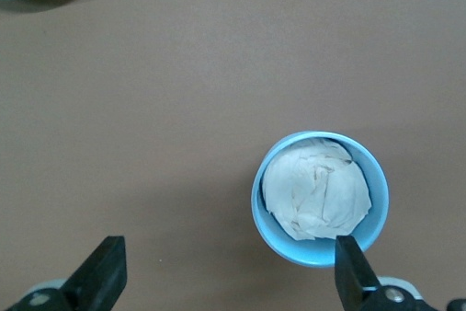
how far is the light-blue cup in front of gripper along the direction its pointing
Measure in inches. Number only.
2
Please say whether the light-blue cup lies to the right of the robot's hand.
yep
